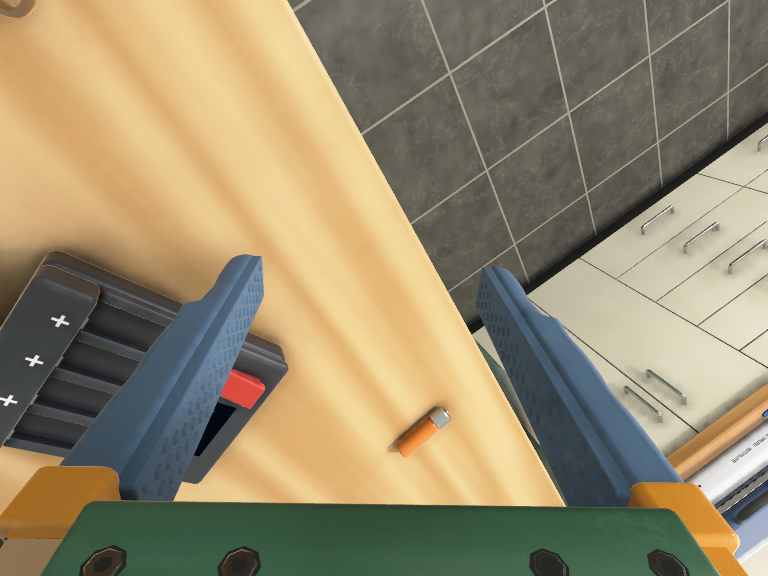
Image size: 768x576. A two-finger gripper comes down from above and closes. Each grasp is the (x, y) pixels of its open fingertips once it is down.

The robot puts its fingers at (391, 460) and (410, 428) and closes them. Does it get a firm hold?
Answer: No

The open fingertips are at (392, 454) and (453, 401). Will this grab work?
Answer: Yes

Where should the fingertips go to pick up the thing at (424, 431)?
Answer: [[403, 417], [439, 433]]

